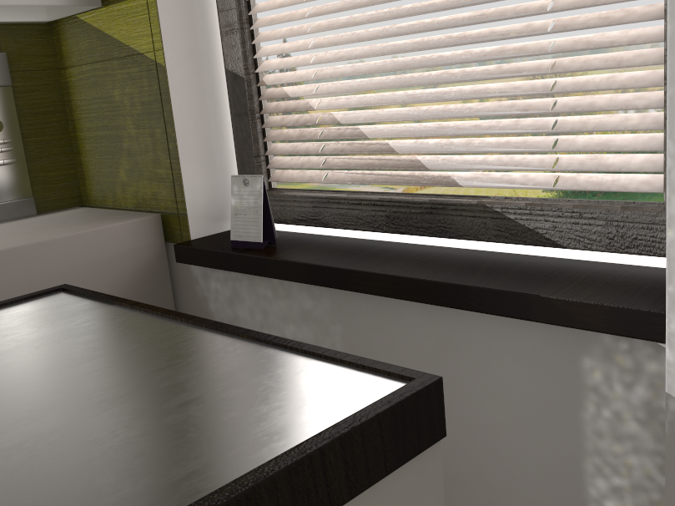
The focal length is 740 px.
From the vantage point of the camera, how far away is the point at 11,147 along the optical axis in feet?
6.92

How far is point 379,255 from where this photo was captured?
1.56 metres

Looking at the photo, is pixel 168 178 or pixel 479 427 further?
pixel 168 178

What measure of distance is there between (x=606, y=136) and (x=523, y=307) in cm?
36

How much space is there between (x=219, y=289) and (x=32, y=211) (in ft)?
2.26

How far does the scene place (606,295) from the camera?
3.77ft

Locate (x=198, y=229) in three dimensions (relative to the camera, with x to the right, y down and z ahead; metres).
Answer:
(-0.36, -0.06, 1.95)

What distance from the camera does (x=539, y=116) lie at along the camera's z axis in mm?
10430

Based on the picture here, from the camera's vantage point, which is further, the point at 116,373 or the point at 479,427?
the point at 479,427

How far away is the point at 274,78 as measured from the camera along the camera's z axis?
1862mm

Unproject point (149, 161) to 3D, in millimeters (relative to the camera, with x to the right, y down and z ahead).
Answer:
(-502, -244, 1978)

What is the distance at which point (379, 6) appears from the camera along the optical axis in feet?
32.4

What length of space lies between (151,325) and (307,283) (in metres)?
0.75

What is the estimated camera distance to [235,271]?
5.69 feet

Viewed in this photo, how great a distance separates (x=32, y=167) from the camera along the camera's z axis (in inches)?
85.7

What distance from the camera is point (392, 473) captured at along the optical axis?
0.57 metres

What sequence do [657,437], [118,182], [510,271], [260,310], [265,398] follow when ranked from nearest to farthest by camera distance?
[265,398]
[657,437]
[510,271]
[260,310]
[118,182]

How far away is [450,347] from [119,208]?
3.82ft

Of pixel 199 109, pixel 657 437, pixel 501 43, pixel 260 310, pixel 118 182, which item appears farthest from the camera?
pixel 501 43

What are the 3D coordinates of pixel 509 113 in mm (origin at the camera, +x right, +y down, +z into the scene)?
(327, -265, 1414)

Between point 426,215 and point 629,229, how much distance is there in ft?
1.42

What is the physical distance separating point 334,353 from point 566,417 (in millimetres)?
730

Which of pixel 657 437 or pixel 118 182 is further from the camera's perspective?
pixel 118 182
